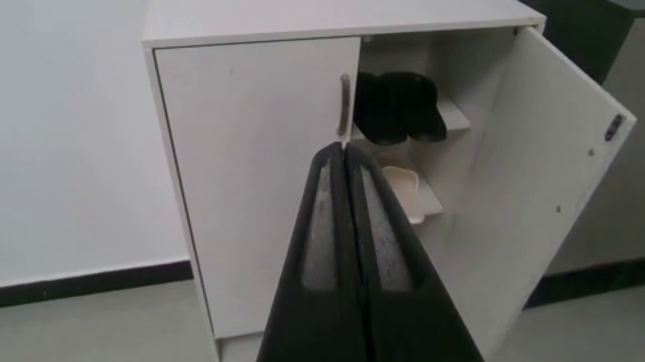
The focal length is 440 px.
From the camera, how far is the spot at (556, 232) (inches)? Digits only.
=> 21.9
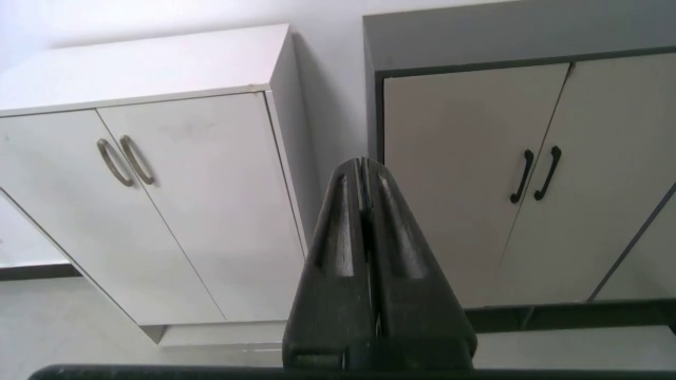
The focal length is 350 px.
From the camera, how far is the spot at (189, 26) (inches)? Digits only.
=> 25.4
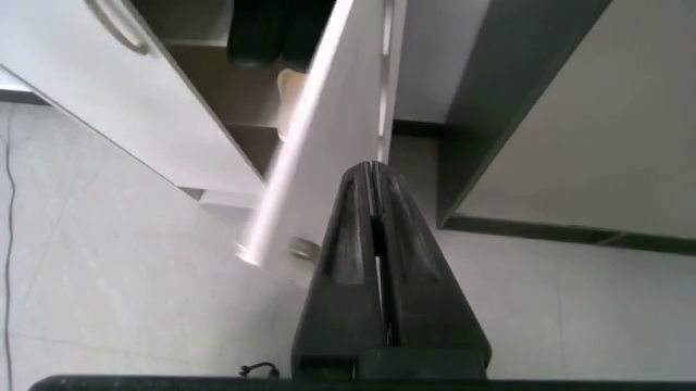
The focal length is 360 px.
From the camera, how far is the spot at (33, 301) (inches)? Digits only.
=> 38.0
